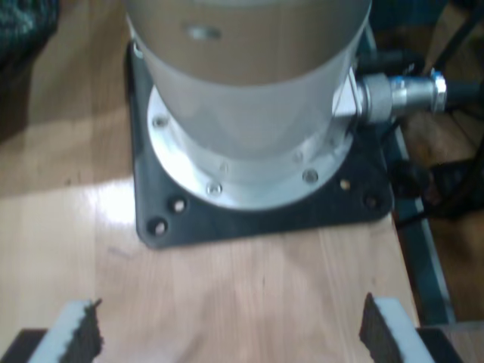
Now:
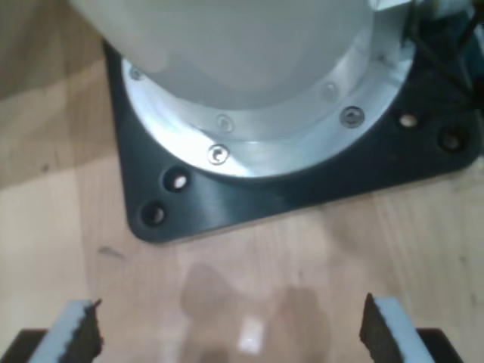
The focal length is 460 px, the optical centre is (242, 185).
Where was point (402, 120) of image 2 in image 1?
[341, 183]
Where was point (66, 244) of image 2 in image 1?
[79, 244]
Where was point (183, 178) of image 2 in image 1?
[182, 203]
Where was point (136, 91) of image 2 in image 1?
[155, 135]
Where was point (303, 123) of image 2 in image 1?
[278, 175]
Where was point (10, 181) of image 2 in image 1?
[35, 189]
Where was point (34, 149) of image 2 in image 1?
[60, 166]
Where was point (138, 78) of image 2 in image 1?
[159, 125]
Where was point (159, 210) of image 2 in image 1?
[162, 224]
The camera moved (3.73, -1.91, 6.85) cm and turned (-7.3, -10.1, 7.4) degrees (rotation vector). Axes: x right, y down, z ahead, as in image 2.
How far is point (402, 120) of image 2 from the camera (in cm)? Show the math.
Match in image 1: (341, 183)
Lens distortion: small
Without the rotation = (341, 183) rotated by (7.3, 10.1, -7.4) degrees = (427, 103)
Disparity in x = 427 − 402 = 25 px
Pixels from centre = 427 − 242 = 185 px
Depth = (focal length × move right − pixels from centre × move ahead) / disparity = (460 × 3.73 − 185 × 6.85) / 25 = (1715.8 − 1267.25) / 25 = 448.55 / 25 = 17.9 cm
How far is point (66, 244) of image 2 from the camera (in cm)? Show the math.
Match in image 1: (79, 244)
Lens distortion: small
Without the rotation = (79, 244) rotated by (7.3, 10.1, -7.4) degrees = (171, 198)
Disparity in x = 171 − 66 = 105 px
Pixels from centre = 171 − 242 = -71 px
Depth = (focal length × move right − pixels from centre × move ahead) / disparity = (460 × 3.73 − (-71) × 6.85) / 105 = (1715.8 − (-486.35)) / 105 = 2202.15 / 105 = 21.0 cm
